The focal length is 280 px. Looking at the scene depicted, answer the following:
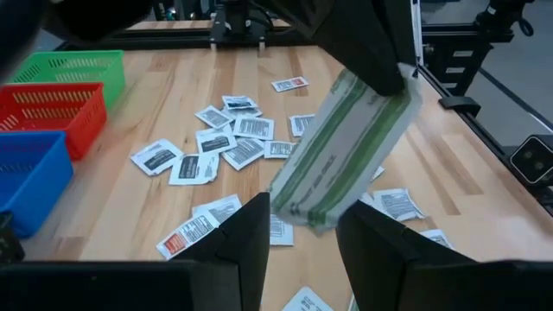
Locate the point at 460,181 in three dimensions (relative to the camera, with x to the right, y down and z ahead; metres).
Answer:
(0.222, 0.029, 0.338)

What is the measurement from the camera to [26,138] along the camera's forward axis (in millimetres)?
316

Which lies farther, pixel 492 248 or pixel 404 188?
pixel 404 188

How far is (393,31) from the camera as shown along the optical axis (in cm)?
8.9

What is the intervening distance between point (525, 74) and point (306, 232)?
2.830m

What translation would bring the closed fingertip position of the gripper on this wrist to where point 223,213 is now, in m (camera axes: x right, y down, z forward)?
(-0.069, 0.041, 0.193)

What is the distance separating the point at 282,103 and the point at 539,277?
1.448 ft

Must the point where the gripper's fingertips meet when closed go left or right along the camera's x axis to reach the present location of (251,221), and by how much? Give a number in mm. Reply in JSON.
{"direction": "left", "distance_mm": 17}

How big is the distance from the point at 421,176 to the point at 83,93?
479 mm

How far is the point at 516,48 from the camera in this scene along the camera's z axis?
2.572 metres

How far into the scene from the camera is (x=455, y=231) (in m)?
0.288

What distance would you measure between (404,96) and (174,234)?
0.859 feet

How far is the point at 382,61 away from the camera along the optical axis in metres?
0.090

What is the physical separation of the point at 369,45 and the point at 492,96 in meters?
2.497

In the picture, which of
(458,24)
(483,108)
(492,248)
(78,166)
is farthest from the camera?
(483,108)

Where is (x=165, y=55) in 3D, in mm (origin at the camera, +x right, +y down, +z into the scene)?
(-242, -220, 598)

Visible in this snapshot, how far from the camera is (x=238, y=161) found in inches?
14.14

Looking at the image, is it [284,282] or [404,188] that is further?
[404,188]

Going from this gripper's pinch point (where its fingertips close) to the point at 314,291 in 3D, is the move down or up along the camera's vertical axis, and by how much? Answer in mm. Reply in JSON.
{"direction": "down", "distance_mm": 98}

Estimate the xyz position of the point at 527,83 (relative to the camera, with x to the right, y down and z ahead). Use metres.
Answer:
(1.906, -0.572, 2.118)

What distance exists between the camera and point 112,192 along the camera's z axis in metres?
0.326

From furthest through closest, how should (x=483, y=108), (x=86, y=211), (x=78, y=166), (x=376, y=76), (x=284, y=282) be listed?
(x=483, y=108)
(x=78, y=166)
(x=86, y=211)
(x=284, y=282)
(x=376, y=76)

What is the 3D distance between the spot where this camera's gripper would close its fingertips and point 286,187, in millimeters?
10

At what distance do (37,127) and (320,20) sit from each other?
0.489m

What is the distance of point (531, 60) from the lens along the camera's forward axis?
2.392 metres

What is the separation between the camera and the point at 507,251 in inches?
10.70
